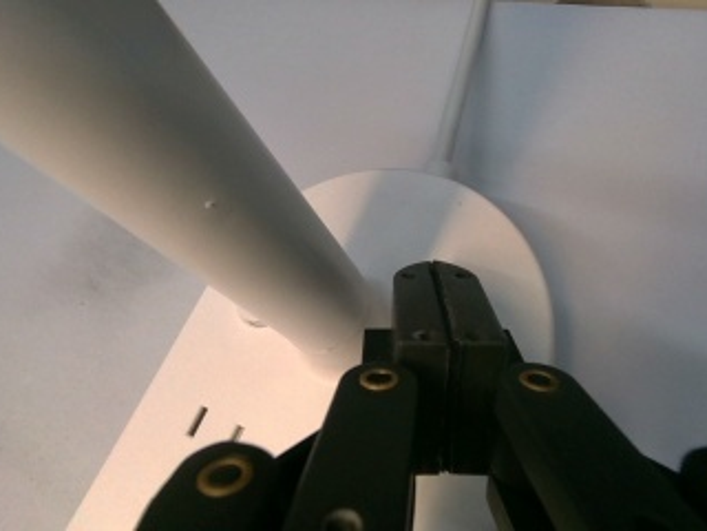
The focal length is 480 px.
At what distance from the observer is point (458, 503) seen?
0.087 m

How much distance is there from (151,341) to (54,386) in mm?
44

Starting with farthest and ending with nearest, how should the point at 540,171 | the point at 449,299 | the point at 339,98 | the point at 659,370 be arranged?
the point at 339,98, the point at 540,171, the point at 659,370, the point at 449,299

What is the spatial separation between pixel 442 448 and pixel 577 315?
7.7 centimetres

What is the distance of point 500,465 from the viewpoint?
68 mm

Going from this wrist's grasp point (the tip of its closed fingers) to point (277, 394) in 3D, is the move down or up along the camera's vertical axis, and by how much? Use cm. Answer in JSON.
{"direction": "down", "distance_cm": 2.6}

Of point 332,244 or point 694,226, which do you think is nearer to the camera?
point 332,244

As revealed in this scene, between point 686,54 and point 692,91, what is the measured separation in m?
0.017

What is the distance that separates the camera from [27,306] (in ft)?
0.700

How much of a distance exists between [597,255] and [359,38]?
0.145m

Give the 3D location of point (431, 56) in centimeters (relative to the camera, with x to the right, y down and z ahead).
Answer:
(3.3, -8.7, 19.7)

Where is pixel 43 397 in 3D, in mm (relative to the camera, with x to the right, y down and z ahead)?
(-117, 50, 187)

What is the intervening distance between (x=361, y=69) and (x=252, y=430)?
15.6cm

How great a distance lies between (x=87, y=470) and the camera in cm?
16.6

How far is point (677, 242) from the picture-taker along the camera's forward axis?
0.132 m

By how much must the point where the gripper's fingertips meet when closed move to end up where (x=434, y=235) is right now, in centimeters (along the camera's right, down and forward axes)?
(0.6, -1.4, 1.5)

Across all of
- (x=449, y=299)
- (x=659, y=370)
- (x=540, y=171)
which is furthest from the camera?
(x=540, y=171)

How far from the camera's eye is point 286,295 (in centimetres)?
8.4

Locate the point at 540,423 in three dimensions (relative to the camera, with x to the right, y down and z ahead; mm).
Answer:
(23, 20, 58)

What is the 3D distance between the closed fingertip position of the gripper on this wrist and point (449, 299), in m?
0.028

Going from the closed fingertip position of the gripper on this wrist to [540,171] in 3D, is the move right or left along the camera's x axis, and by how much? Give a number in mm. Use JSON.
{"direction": "right", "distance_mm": 47}

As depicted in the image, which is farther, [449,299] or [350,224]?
[350,224]

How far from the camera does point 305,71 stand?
8.64 inches

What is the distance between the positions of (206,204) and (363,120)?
14.3 centimetres

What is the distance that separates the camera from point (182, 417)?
0.128 m

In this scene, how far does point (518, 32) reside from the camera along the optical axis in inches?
7.34

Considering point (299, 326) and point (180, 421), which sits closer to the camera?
point (299, 326)
